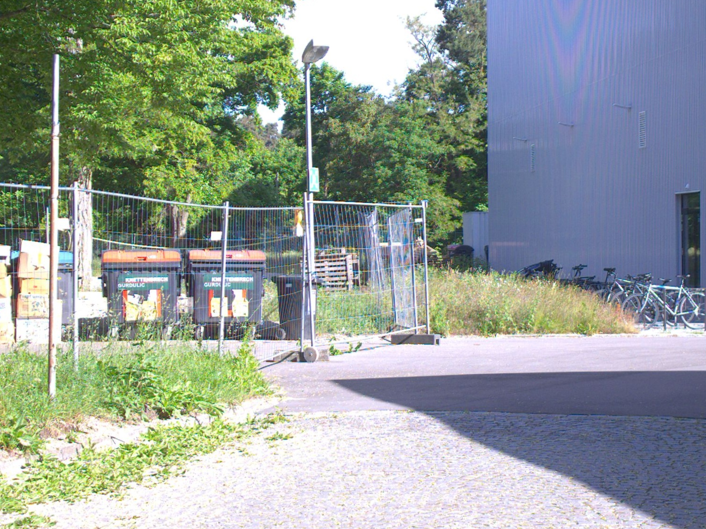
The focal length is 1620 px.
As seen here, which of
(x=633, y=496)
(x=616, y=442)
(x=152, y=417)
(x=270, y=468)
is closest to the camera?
(x=633, y=496)

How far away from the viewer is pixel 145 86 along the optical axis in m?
29.7

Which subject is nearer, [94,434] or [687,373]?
[94,434]

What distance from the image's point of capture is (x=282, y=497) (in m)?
9.57

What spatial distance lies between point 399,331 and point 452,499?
56.8ft

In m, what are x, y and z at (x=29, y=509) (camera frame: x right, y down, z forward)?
(-1.85, 1.40, 9.25)

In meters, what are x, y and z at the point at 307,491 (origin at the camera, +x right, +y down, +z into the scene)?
(-0.28, 1.39, 9.94)

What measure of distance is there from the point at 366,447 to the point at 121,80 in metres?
14.9

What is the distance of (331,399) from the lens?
16087 millimetres

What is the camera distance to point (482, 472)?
1081 cm

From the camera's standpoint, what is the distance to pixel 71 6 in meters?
28.2

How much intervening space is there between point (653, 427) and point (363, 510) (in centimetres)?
482

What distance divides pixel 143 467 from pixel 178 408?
2555 mm

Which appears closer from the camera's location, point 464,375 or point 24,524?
point 24,524

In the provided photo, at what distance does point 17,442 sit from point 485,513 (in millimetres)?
3695

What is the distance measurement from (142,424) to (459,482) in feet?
12.6

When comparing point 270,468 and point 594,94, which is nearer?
point 270,468

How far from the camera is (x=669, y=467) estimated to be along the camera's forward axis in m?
11.1

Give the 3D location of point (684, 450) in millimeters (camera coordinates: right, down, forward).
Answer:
(2421, 1350, 11855)

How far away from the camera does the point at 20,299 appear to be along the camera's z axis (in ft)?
81.2

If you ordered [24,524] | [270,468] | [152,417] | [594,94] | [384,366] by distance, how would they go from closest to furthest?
[24,524]
[270,468]
[152,417]
[384,366]
[594,94]

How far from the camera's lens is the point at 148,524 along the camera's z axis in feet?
28.7

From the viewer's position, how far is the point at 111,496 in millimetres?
9802
